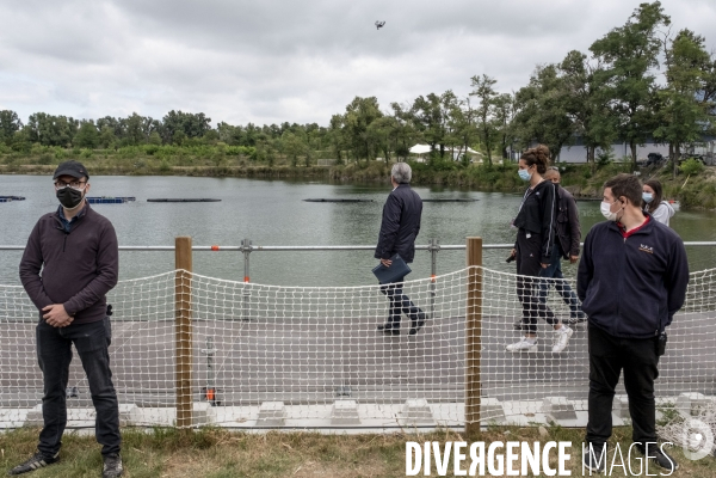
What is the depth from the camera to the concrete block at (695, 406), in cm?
439.8
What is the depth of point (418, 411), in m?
4.25
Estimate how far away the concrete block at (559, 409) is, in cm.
434.8
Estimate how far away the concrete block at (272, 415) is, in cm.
423.8
